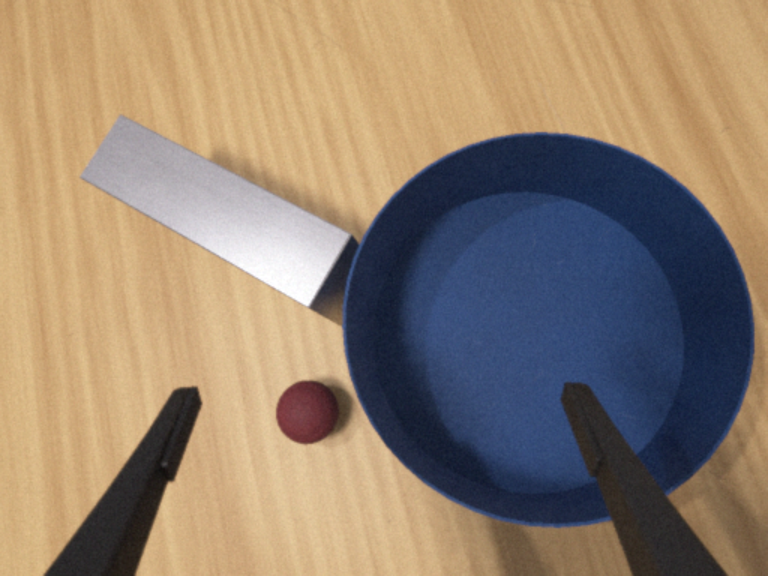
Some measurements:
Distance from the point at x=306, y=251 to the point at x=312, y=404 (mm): 80
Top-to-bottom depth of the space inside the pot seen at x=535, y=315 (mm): 66
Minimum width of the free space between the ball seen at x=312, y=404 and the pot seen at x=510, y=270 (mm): 22
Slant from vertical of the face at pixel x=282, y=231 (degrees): 90
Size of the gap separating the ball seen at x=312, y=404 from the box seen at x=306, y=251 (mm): 32
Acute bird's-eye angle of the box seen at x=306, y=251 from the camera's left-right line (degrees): 30
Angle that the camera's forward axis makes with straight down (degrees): 15
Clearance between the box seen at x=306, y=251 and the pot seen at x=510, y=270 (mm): 5
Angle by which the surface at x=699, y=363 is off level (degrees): 90
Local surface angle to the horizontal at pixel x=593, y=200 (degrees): 88
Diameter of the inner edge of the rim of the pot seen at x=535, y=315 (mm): 158
